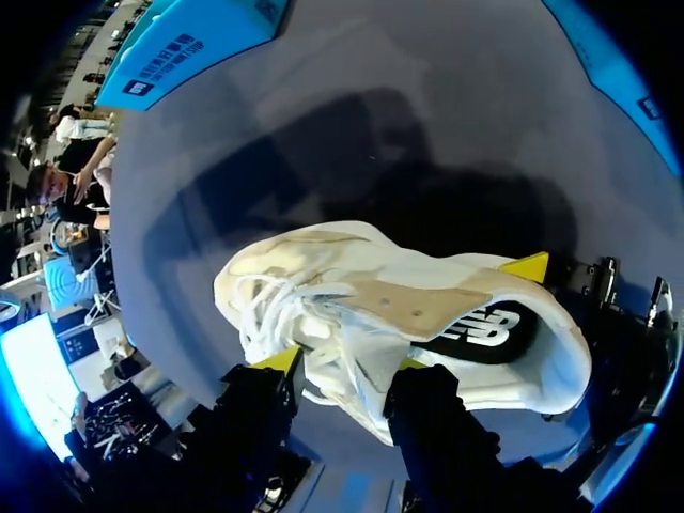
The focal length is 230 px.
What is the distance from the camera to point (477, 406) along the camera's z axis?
101 millimetres

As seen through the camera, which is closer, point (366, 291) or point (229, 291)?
point (366, 291)

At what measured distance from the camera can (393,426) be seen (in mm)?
69

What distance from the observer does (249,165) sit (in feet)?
0.682

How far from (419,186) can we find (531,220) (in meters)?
0.108

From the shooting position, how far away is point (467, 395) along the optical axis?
108 mm

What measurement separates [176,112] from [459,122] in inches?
15.48

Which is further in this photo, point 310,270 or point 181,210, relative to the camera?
point 181,210

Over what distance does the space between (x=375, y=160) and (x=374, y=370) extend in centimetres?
15.6

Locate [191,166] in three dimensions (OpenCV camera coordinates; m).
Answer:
(-0.198, -0.128, 0.235)

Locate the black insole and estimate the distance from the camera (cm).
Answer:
(481,330), 13.6 cm

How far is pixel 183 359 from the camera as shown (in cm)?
33.8

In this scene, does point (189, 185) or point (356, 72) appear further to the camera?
point (189, 185)

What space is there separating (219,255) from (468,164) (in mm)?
276

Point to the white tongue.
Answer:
(353,346)

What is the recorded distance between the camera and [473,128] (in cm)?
14.1

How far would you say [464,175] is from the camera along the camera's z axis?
0.504 feet

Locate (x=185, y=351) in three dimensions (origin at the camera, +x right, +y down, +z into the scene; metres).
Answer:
(-0.290, 0.167, 0.326)

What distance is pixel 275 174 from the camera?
0.201 metres
